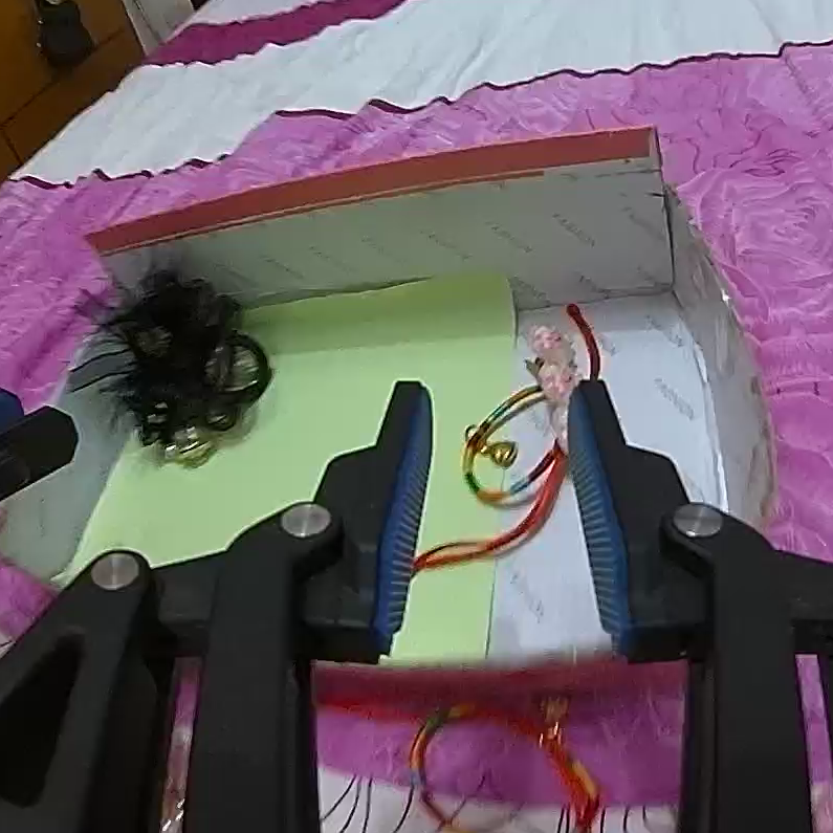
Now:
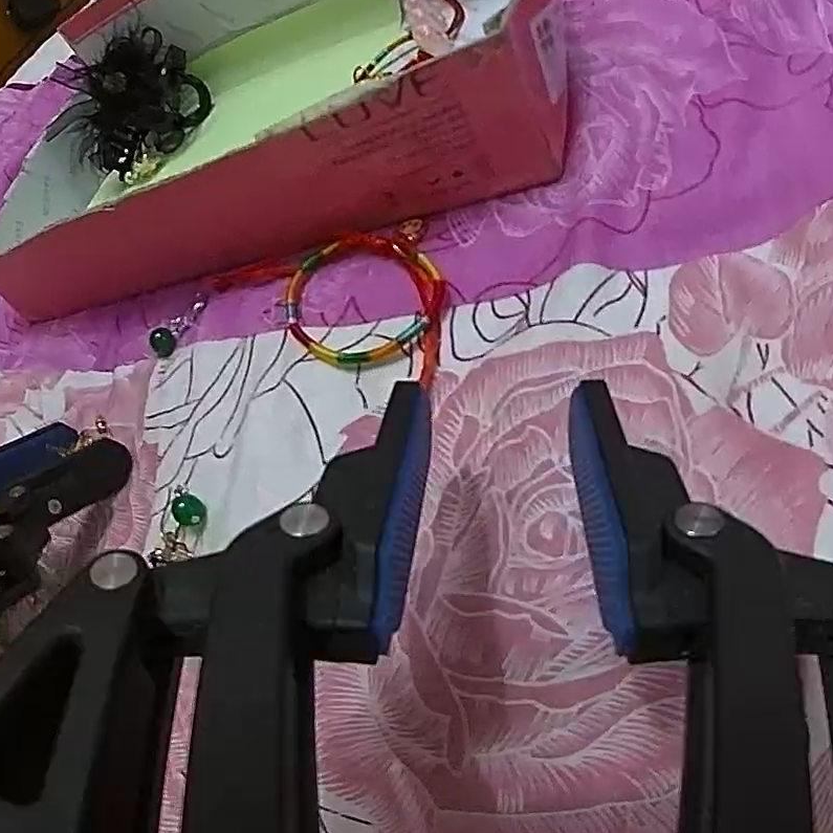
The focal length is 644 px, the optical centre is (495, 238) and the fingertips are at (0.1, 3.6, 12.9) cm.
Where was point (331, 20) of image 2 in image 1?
[428, 311]
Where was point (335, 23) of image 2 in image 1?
[433, 316]
